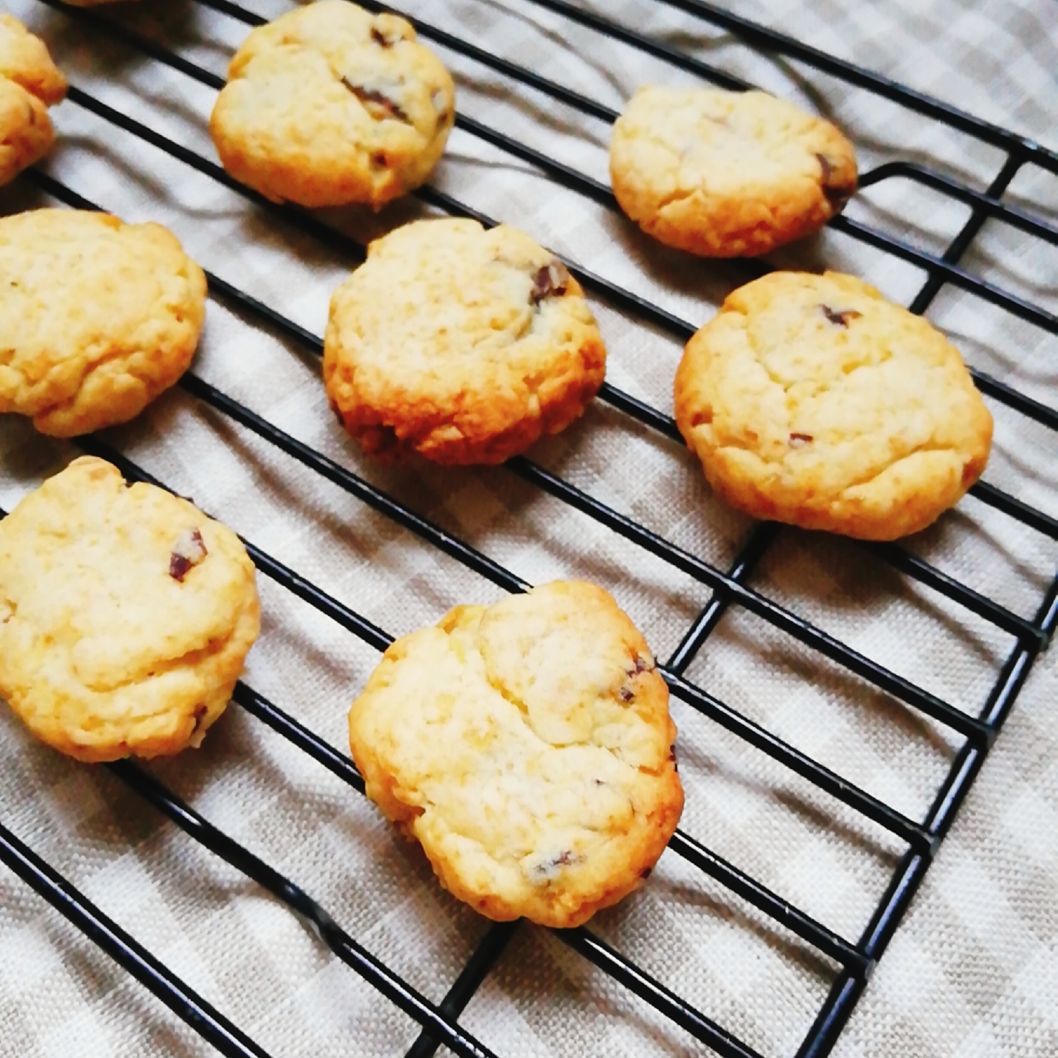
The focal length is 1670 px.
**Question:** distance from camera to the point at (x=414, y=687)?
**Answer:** around 23.9 cm

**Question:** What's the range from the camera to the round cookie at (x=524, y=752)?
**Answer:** around 23.5 cm

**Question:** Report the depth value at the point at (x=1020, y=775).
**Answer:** around 25.7 cm

